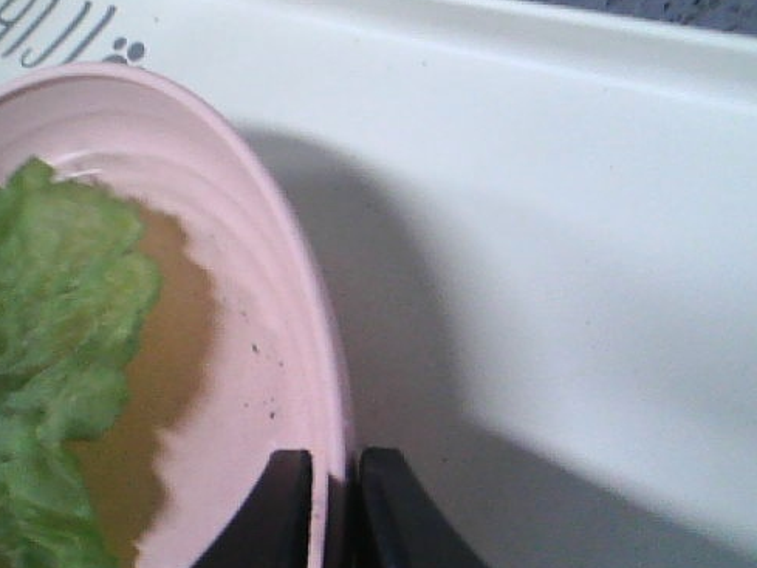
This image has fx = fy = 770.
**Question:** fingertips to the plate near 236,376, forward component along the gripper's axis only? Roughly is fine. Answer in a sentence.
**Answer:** Moving straight along its axis, the tool tip reaches the level of the plate near 236,376 after 5 centimeters.

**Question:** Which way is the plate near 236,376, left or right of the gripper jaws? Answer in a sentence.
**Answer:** To grasp the plate near 236,376, the jaws have to slide left.

